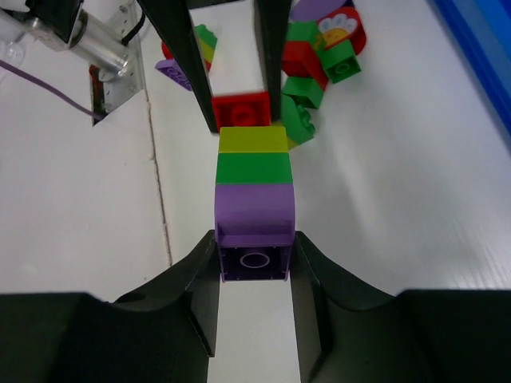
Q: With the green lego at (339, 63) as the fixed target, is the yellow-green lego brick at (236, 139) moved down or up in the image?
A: Up
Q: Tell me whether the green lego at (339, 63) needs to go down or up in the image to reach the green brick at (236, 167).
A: Down
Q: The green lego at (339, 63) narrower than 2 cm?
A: Nope
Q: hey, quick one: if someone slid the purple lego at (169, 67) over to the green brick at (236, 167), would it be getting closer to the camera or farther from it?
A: Closer
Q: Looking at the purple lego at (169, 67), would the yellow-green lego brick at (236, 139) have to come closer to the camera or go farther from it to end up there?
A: Farther
